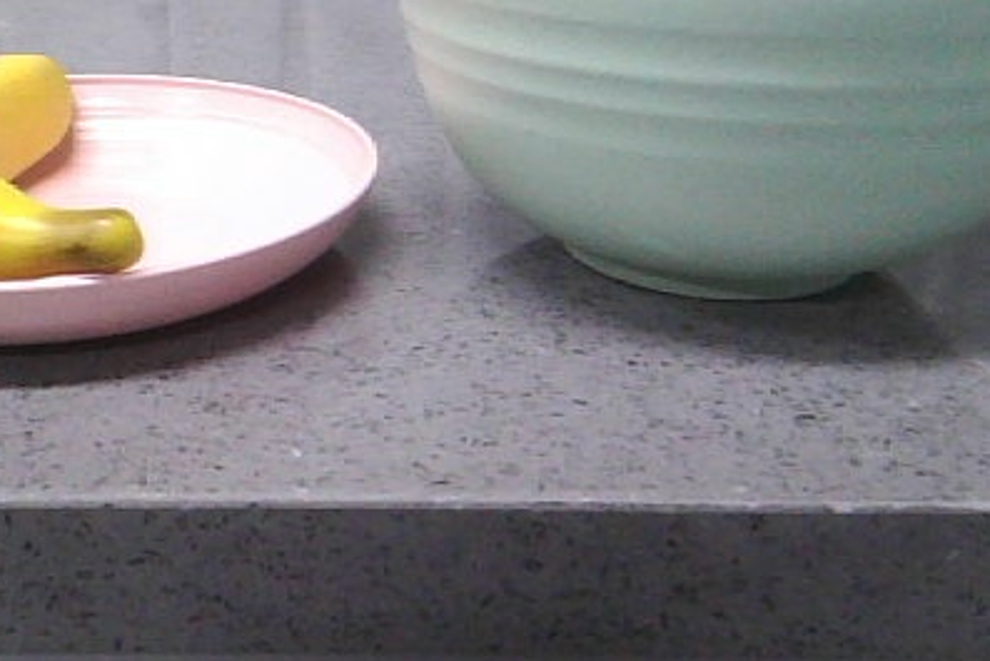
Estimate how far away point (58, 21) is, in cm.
84.6
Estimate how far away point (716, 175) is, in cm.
28.0
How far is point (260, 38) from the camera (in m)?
0.85
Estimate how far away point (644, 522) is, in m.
0.25
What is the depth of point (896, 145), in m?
0.27
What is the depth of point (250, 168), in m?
0.43
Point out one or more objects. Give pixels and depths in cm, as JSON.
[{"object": "pink plate", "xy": [233, 180], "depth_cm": 42.9}, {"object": "green ribbed bowl", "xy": [694, 91], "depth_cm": 27.0}]
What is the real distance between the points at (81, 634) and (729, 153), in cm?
17.8
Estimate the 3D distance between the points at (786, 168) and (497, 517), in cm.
10.5
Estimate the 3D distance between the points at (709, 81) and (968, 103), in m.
0.06
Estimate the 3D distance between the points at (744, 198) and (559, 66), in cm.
5.2
